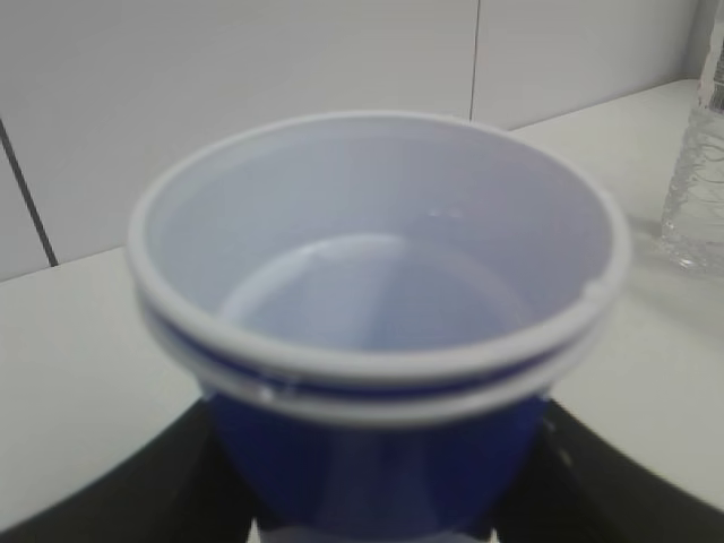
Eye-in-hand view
Can you estimate how far the point at (x=601, y=49) is from the point at (x=558, y=89)? In centimeters, please. -> 7 centimeters
Based on this photo, what's the distance between the point at (x=87, y=77) and the point at (x=394, y=28)? In centimeters, please. -> 24 centimeters
Would the point at (x=93, y=136) be more than 70 centimeters from the camera in this shot? True or false? -> false
